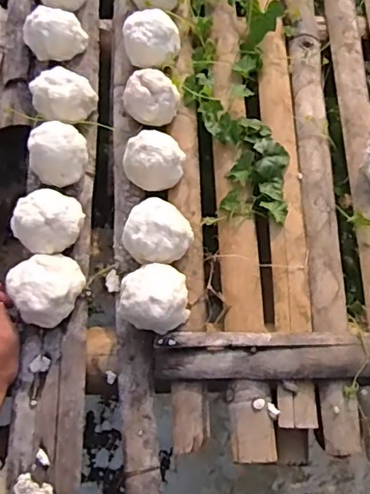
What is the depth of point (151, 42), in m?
0.659
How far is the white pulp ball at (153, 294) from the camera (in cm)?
56.5
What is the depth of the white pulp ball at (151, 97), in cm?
65.0
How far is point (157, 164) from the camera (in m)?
0.598
